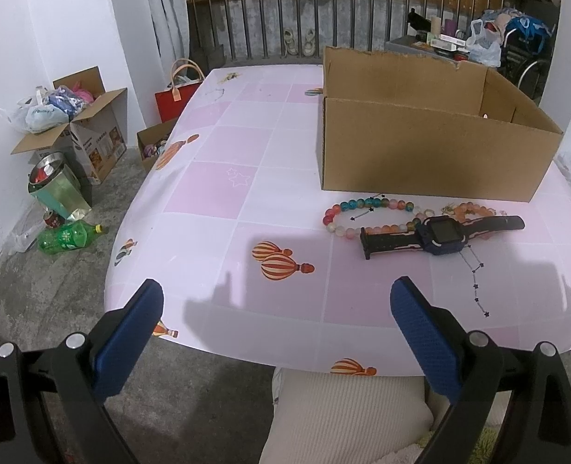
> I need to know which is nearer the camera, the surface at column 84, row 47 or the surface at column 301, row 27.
the surface at column 84, row 47
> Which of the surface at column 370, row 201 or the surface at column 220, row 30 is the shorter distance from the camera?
the surface at column 370, row 201
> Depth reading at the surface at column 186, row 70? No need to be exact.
about 1.3 m
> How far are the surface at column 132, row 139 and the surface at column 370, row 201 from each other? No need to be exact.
about 1.4 m
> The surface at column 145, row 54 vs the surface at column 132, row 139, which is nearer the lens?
the surface at column 145, row 54
